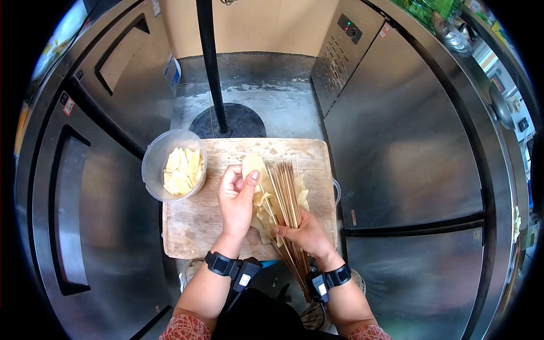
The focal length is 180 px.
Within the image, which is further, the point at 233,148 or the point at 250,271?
the point at 233,148

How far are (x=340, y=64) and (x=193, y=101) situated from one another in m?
0.84

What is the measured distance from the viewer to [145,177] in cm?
31.0

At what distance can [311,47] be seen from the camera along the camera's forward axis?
0.80 meters

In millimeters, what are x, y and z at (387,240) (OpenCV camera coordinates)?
(335, 206, 436)

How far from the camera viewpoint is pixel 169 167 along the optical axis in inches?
15.44

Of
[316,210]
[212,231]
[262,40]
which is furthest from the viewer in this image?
[262,40]

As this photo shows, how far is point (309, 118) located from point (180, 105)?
0.77 m

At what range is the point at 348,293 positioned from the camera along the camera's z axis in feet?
0.86

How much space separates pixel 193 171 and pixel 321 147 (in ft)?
1.21

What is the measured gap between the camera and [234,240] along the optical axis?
0.27 meters

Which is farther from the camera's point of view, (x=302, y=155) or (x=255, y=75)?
(x=255, y=75)

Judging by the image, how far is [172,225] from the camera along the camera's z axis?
0.39m

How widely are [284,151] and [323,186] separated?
0.15 meters

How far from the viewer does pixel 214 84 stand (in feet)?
1.60

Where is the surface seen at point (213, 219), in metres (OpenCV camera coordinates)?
(-0.167, 0.116, 0.410)

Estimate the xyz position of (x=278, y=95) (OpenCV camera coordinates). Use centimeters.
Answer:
(-0.6, -48.8, 101.1)

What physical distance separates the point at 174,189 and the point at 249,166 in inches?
9.01

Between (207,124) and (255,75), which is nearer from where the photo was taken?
(207,124)

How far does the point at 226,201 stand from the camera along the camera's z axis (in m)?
0.27

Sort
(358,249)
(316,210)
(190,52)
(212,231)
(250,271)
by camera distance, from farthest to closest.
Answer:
(190,52), (358,249), (316,210), (212,231), (250,271)

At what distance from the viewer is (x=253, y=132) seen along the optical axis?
85.1 cm

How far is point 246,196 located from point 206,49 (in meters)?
0.40
